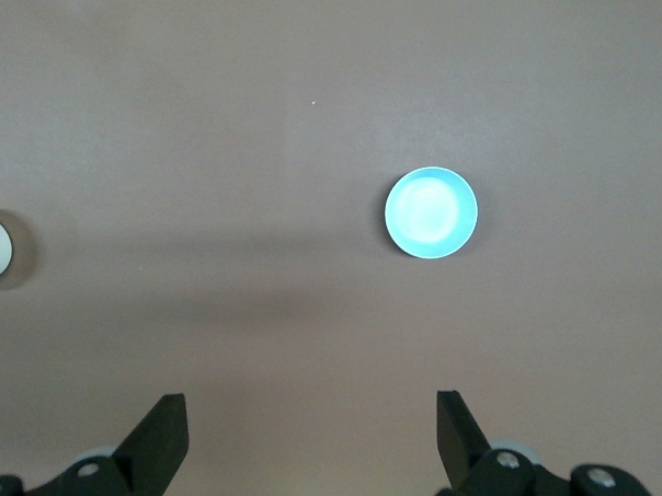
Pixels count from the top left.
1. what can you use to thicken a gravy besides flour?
a cornstarch slurry
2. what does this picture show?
a robot gripper's view of a mostly bare grey-brown surface with a light blue round dish and a bit of something white at the left edge.
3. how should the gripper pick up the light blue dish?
pinch it gently by the rim and keep it level as it lifts.
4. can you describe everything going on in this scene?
a light blue round dish sits on a plain grey-brown surface, right of the middle. part of a white rounded object pokes in at the left edge. two black gripper fingers reach in from the bottom corners.
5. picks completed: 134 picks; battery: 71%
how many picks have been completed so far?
134 picks
6. Is the camera more than 90 centimetres away from the spot at (355, 290)?
Nope
